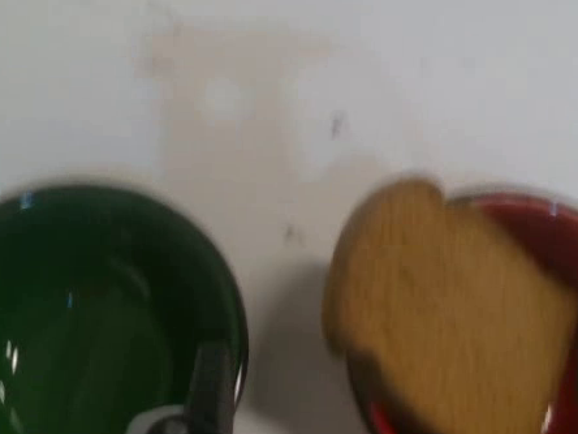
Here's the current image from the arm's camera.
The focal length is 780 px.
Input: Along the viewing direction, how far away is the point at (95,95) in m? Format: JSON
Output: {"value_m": 0.459}
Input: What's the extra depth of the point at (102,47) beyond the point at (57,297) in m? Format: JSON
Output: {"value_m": 0.074}
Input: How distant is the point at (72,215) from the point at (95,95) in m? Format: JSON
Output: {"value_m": 0.105}
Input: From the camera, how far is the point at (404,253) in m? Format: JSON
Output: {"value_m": 0.354}
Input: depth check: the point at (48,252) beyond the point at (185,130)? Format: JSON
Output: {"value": false}
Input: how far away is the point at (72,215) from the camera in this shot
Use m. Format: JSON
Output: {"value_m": 0.381}
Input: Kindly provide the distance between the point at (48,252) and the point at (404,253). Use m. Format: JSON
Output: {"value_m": 0.174}
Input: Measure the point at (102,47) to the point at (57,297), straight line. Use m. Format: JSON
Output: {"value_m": 0.162}
